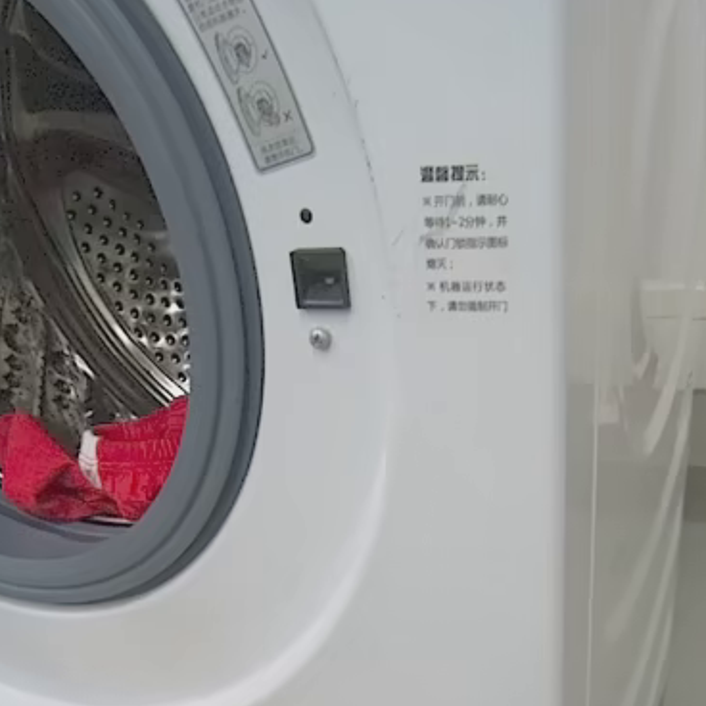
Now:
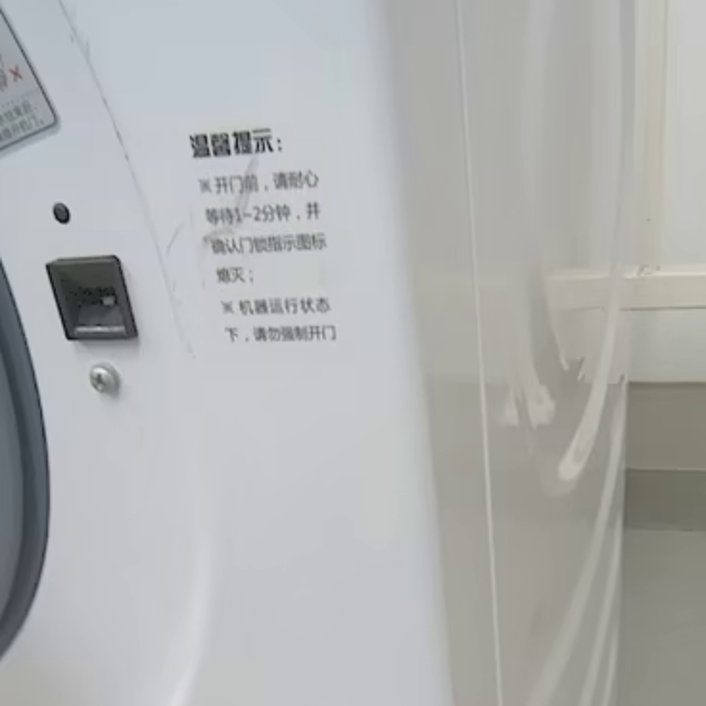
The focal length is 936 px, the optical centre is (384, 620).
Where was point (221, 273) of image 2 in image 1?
[429, 262]
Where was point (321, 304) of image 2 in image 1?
[499, 286]
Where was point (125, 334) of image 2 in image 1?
[341, 305]
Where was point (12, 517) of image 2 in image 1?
[226, 448]
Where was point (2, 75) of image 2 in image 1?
[277, 116]
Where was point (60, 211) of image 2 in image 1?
[305, 214]
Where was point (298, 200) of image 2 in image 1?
[492, 213]
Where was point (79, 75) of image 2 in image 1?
[341, 121]
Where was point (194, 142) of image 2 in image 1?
[423, 172]
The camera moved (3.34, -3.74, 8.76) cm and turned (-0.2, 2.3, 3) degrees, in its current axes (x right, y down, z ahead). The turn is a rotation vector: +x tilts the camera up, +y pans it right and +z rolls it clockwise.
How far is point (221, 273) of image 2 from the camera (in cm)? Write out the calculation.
Match in image 1: (429, 262)
Lens distortion: small
Corrected for the turn = (429, 262) rotated by (0.2, -2.3, -3) degrees = (373, 258)
Parallax in x = 373 - 221 = 152 px
Pixels from centre = 373 - 384 = -11 px
Depth = (focal length · move right - pixels from centre · move ahead) / parallax = (936 · 3.34 - (-11) · 8.76) / 152 = (3126.24 - (-96.36)) / 152 = 3222.6 / 152 = 21.2 cm
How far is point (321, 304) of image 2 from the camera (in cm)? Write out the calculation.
Match in image 1: (499, 286)
Lens distortion: small
Corrected for the turn = (499, 286) rotated by (0.2, -2.3, -3) degrees = (444, 279)
Parallax in x = 444 - 321 = 123 px
Pixels from centre = 444 - 384 = 60 px
Depth = (focal length · move right - pixels from centre · move ahead) / parallax = (936 · 3.34 - 60 · 8.76) / 123 = (3126.24 - 525.6) / 123 = 2600.64 / 123 = 21.1 cm
